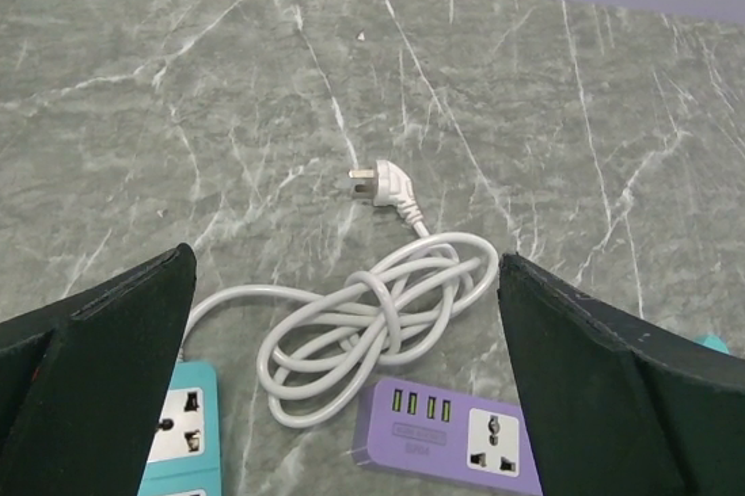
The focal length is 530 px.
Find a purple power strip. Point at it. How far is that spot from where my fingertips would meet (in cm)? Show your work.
Where the fingertips would meet: pixel (344, 263), depth ≈ 14.9 cm
Purple power strip: pixel (424, 430), depth ≈ 30.8 cm
Forward = object depth − fingertip depth = 30.8 − 14.9 = 15.9 cm
Right of the fingertips ≈ 4.0 cm
Down from the fingertips ≈ 11.7 cm
Total distance = √(forward² + right² + down²) = √(15.9² + 4.0² + 11.7²) = 20.1 cm
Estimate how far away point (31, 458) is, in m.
0.078
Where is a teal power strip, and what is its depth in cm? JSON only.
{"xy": [182, 487], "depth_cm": 26.0}
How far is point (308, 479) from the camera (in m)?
0.306
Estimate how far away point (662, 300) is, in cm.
44.9
